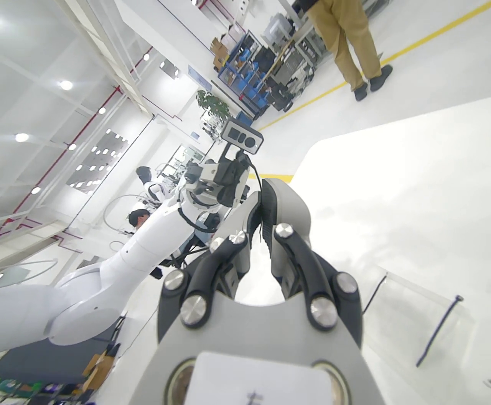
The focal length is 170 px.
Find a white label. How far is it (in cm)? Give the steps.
Position in the image: (222, 379)
Opposite edges: (191, 378), (329, 378)
Size in the image = 329 - 191 = 138 px
Real size ≈ 3.7 cm
Depth = focal length × real size / size in the image = 170 × 3.7 / 138 = 4.6 cm
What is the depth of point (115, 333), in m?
3.919
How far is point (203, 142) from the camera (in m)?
6.525
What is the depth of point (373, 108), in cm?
157.5
